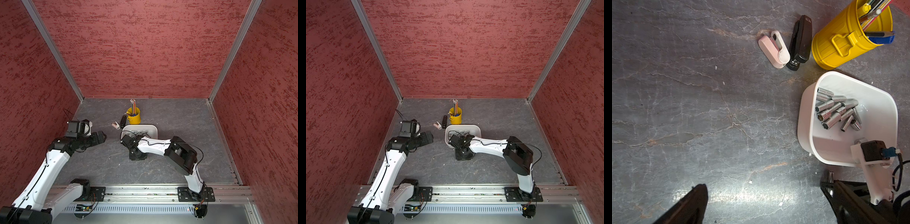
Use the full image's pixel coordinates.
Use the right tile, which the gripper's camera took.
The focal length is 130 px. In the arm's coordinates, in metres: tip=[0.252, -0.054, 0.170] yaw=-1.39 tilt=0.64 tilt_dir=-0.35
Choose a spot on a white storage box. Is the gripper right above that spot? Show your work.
White storage box: pixel (805, 112)
Going straight down, the gripper lands at: (739, 150)
Error right in the image ≈ 0.121 m
Error up in the image ≈ 0.066 m
Image right, in the arm's axes = (cos(yaw), sin(yaw)) = (cos(-1.39), sin(-1.39)) = (0.180, -0.984)
Image up, in the arm's axes = (-sin(yaw), cos(yaw)) = (0.984, 0.180)
Move = error right · image right + error up · image up = 0.121 · (0.180, -0.984) + 0.066 · (0.984, 0.180) = (0.087, -0.107) m
Goal = tip + move = (0.252, -0.054) + (0.087, -0.107) = (0.339, -0.161) m
Distance to move = √(0.087² + (-0.107)²) = 0.138 m
Lined up (within 0.02 m)? 0.138 ≥ 0.02, so no
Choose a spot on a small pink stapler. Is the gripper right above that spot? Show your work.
Small pink stapler: pixel (773, 50)
Going straight down, the gripper lands at: (739, 150)
Error right in the image ≈ 0.062 m
Error up in the image ≈ 0.181 m
Image right, in the arm's axes = (cos(yaw), sin(yaw)) = (cos(-1.39), sin(-1.39)) = (0.180, -0.984)
Image up, in the arm's axes = (-sin(yaw), cos(yaw)) = (0.984, 0.180)
Move = error right · image right + error up · image up = 0.062 · (0.180, -0.984) + 0.181 · (0.984, 0.180) = (0.189, -0.028) m
Goal = tip + move = (0.252, -0.054) + (0.189, -0.028) = (0.441, -0.082) m
Distance to move = √(0.189² + (-0.028)²) = 0.191 m
Lined up (within 0.02 m)? 0.191 ≥ 0.02, so no
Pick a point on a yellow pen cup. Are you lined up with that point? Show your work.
Yellow pen cup: pixel (842, 44)
Going straight down, the gripper lands at: (739, 150)
Error right in the image ≈ 0.182 m
Error up in the image ≈ 0.187 m
Image right, in the arm's axes = (cos(yaw), sin(yaw)) = (cos(-1.39), sin(-1.39)) = (0.180, -0.984)
Image up, in the arm's axes = (-sin(yaw), cos(yaw)) = (0.984, 0.180)
Move = error right · image right + error up · image up = 0.182 · (0.180, -0.984) + 0.187 · (0.984, 0.180) = (0.217, -0.145) m
Goal = tip + move = (0.252, -0.054) + (0.217, -0.145) = (0.469, -0.199) m
Distance to move = √(0.217² + (-0.145)²) = 0.261 m
Lined up (within 0.02 m)? 0.261 ≥ 0.02, so no
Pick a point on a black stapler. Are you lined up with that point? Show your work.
Black stapler: pixel (801, 42)
Going straight down, the gripper lands at: (739, 150)
Error right in the image ≈ 0.111 m
Error up in the image ≈ 0.196 m
Image right, in the arm's axes = (cos(yaw), sin(yaw)) = (cos(-1.39), sin(-1.39)) = (0.180, -0.984)
Image up, in the arm's axes = (-sin(yaw), cos(yaw)) = (0.984, 0.180)
Move = error right · image right + error up · image up = 0.111 · (0.180, -0.984) + 0.196 · (0.984, 0.180) = (0.213, -0.074) m
Goal = tip + move = (0.252, -0.054) + (0.213, -0.074) = (0.465, -0.128) m
Distance to move = √(0.213² + (-0.074)²) = 0.225 m
Lined up (within 0.02 m)? 0.225 ≥ 0.02, so no
